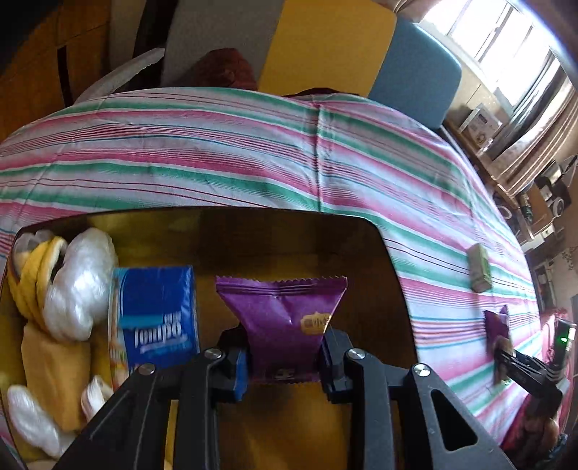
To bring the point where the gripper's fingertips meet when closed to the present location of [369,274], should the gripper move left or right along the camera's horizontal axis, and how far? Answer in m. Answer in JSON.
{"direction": "right", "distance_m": 0.060}

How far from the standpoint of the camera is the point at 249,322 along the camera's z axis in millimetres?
85

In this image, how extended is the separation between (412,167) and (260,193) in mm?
265

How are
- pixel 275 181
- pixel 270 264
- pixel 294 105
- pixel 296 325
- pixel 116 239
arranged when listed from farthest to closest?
1. pixel 294 105
2. pixel 275 181
3. pixel 270 264
4. pixel 116 239
5. pixel 296 325

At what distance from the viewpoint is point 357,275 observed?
0.159 metres

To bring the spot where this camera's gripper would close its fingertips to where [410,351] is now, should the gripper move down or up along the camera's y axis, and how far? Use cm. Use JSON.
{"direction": "down", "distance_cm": 2.3}

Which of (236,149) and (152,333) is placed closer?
(152,333)

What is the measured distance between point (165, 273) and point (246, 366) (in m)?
0.068

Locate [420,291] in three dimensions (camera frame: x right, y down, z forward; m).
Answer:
(0.142, 0.040, 0.199)

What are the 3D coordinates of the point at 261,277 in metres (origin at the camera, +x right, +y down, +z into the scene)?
(-0.016, 0.018, 0.159)

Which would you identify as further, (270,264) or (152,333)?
(270,264)

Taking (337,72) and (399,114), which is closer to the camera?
(399,114)

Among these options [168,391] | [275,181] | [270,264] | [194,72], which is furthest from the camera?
[194,72]

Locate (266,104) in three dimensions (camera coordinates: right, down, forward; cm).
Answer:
(-2.6, -21.0, 26.5)

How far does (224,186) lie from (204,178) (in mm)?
22

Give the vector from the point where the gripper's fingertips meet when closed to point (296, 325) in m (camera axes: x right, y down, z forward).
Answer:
(0.005, -0.006, -0.046)

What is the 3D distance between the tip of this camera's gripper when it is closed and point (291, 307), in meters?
0.045

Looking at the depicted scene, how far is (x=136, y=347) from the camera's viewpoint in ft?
0.285

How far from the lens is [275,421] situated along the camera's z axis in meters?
0.117

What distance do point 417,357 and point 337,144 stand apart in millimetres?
265

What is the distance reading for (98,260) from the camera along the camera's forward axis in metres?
0.096

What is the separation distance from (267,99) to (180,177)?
0.193 m

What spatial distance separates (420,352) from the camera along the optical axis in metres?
0.165

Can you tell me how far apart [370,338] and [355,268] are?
2.10 inches

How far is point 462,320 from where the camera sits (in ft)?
0.670

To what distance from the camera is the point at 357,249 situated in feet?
0.508

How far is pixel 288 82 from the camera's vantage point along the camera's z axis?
1.942ft
